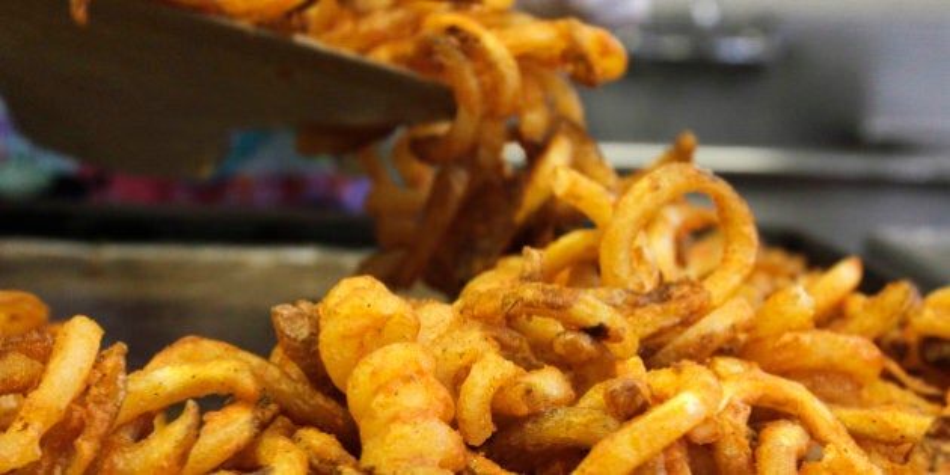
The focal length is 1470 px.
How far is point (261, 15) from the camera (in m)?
0.43
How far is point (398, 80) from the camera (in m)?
0.47
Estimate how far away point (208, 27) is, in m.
0.43
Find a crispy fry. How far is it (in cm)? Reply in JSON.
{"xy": [649, 204], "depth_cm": 38.7}
